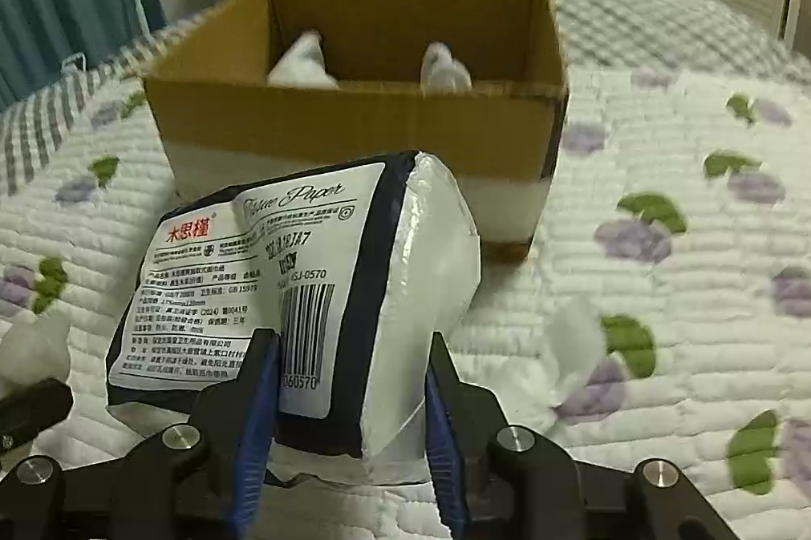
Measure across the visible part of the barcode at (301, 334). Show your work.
Real size ≈ 2.5 cm
Edge pixels: (295, 388), (308, 285)
Size in the image = √((308 − 295)² + (388 − 285)²) = 104 px
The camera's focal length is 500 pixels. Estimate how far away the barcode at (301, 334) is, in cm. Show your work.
Distance = focal length × real size ÷ size in the image = 500 × 2.5 ÷ 104 = 12.0 cm
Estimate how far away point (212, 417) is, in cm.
8.3
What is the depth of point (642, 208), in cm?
26.8
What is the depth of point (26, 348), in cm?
15.4
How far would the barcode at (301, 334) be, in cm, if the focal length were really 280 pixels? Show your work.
Distance = focal length × real size ÷ size in the image = 280 × 2.5 ÷ 104 = 6.7 cm
